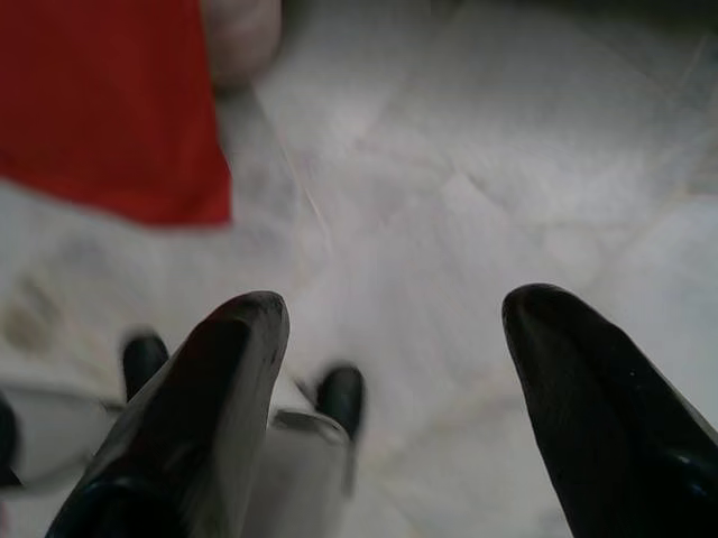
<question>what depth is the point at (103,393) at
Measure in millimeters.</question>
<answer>about 668 mm</answer>
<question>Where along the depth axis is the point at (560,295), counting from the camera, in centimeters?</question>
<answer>about 9.4 cm</answer>
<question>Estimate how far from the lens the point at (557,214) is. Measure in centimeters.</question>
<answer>about 63.3 cm</answer>
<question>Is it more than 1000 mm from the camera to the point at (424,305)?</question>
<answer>no</answer>
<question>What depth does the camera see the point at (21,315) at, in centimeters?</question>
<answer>about 68.9 cm</answer>
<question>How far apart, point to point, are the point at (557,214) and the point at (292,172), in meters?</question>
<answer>about 0.384 m</answer>
